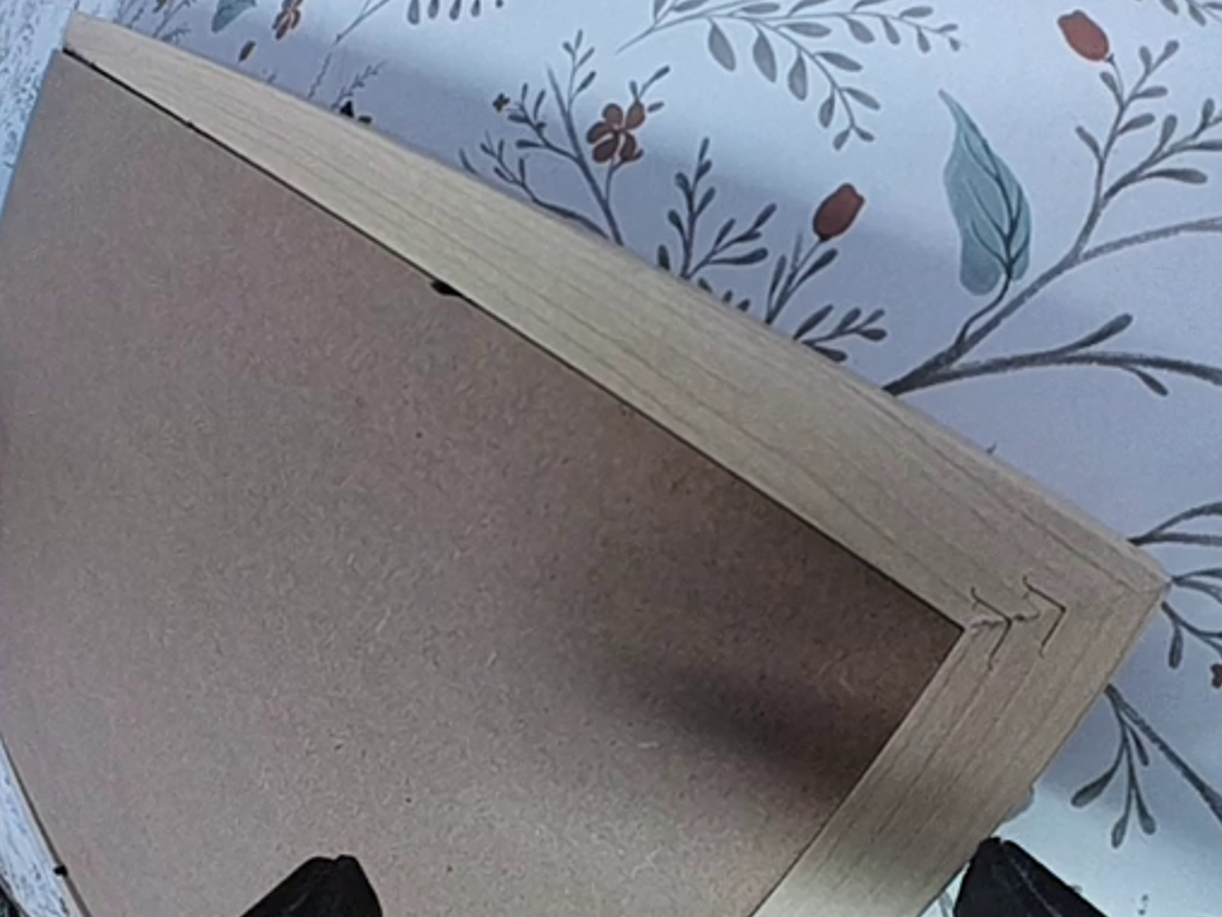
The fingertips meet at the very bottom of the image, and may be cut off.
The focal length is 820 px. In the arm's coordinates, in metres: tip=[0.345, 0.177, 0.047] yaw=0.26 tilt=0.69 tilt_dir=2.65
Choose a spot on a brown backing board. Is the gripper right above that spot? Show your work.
Brown backing board: at (325, 574)
Where the gripper would land: (728, 849)
Error right in the image ≈ -0.085 m
Error up in the image ≈ 0.037 m
Image right, in the arm's axes = (cos(yaw), sin(yaw)) = (cos(0.26), sin(0.26)) = (0.966, 0.257)
Image up, in the arm's axes = (-sin(yaw), cos(yaw)) = (-0.257, 0.966)
Move = error right · image right + error up · image up = -0.085 · (0.966, 0.257) + 0.037 · (-0.257, 0.966) = (-0.092, 0.014) m
New position = tip + move = (0.345, 0.177) + (-0.092, 0.014) = (0.253, 0.191) m
Length of the move = √((-0.092)² + 0.014²) = 0.093 m
Lined up (within 0.02 m)? 0.093 ≥ 0.02, so no
